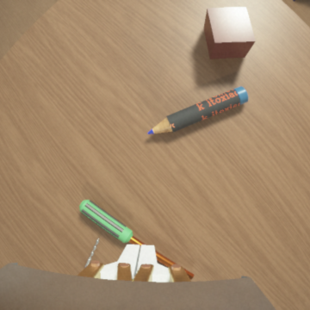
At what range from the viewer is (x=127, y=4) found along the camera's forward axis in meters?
0.225

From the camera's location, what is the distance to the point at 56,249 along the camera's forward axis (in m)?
0.232

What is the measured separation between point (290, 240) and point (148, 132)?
18.4 centimetres

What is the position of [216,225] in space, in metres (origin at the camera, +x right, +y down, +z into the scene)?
(0.059, 0.068, 0.216)

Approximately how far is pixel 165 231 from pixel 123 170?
7.1 centimetres

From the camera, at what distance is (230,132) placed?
8.46 inches

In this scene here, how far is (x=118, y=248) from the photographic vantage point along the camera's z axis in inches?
8.87

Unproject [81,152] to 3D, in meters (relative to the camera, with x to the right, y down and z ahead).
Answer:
(-0.074, -0.002, 0.229)

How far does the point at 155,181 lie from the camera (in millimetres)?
222

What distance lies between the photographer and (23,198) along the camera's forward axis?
0.776 ft

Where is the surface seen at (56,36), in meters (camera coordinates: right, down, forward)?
(-0.114, -0.137, 0.233)

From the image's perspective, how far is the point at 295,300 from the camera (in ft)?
0.674

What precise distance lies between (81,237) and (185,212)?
11.2cm

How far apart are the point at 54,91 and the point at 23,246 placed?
18.4cm

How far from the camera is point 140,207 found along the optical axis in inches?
8.79

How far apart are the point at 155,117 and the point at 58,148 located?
10.6 cm

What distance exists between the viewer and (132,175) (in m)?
0.224
